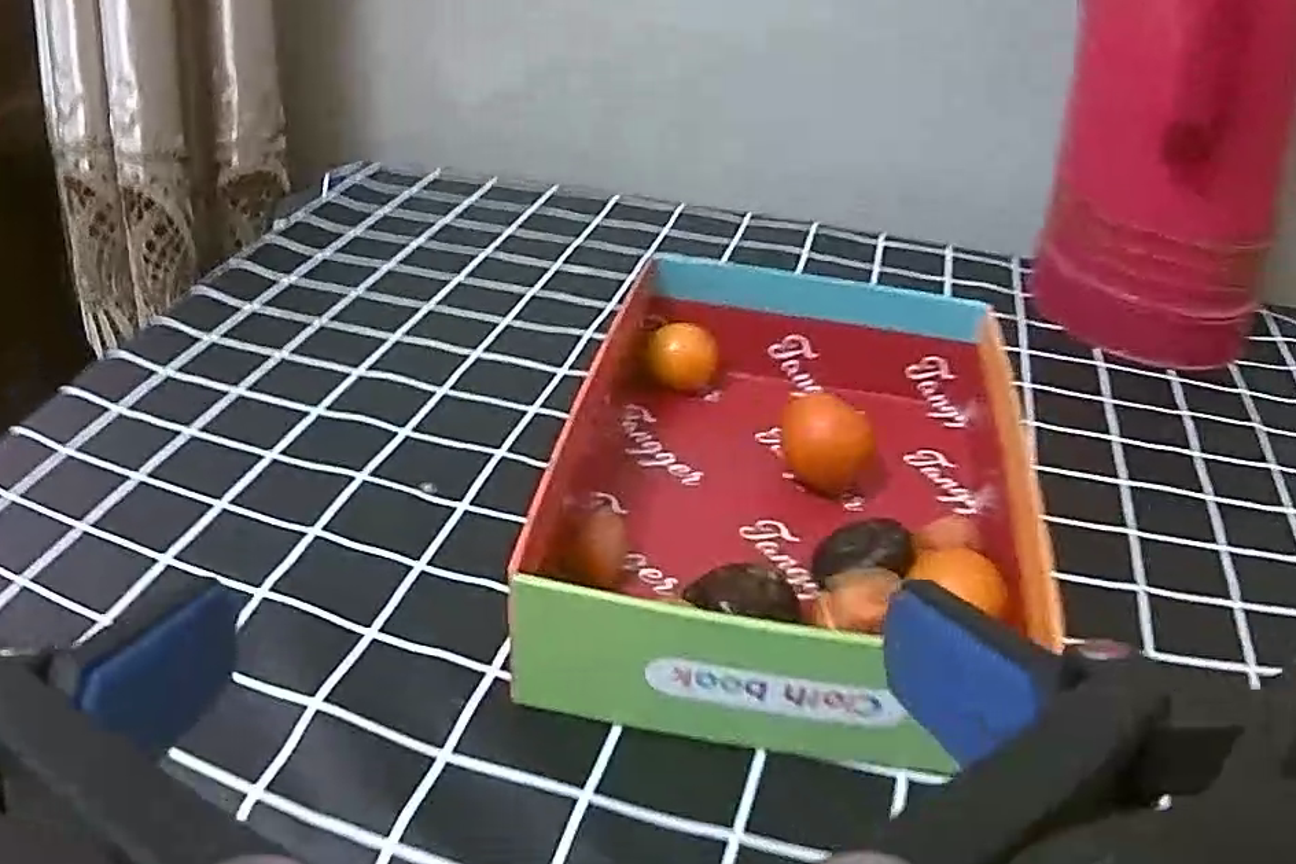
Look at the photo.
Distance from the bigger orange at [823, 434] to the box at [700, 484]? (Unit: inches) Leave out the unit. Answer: 2.1
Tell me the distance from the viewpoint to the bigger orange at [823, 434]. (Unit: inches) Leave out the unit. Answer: 15.6
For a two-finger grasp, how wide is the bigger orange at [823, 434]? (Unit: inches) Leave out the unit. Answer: 1.6
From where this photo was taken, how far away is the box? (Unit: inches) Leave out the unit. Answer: 16.2
